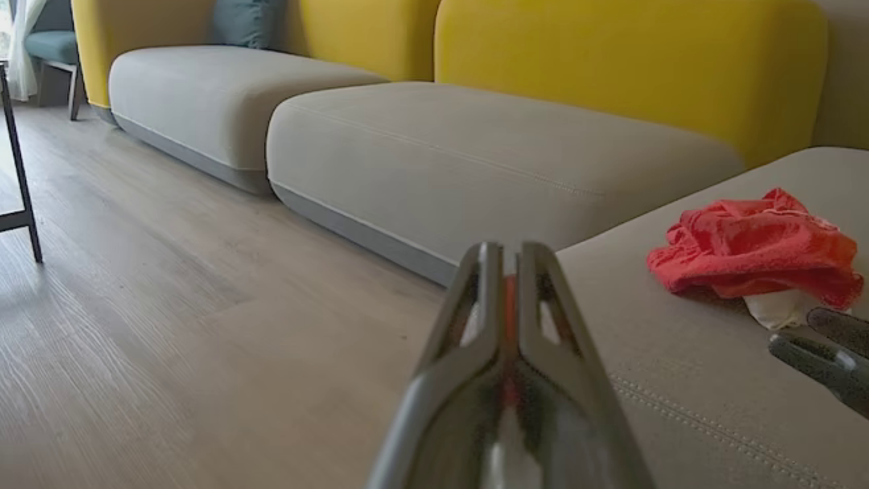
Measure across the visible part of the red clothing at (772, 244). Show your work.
Actual span ≈ 18.7 cm
Opposite edges: (667, 234), (855, 253)
Span in pixels = √((855 - 667)² + (253 - 234)²) = 189 px
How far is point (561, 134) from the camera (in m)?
1.235
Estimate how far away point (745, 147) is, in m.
1.367
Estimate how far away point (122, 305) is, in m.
1.260
